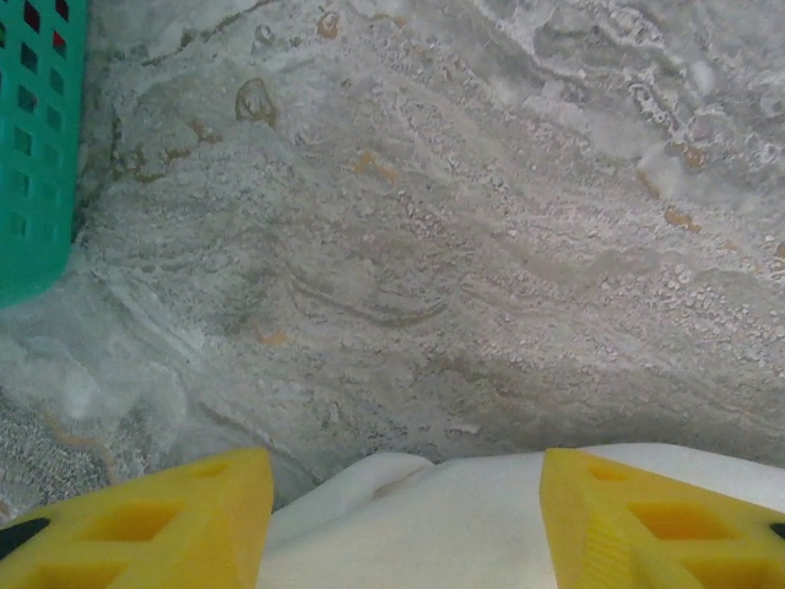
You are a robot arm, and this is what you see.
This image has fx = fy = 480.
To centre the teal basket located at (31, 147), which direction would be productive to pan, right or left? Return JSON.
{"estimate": "left"}
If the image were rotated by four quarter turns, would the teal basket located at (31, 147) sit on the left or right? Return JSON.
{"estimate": "left"}
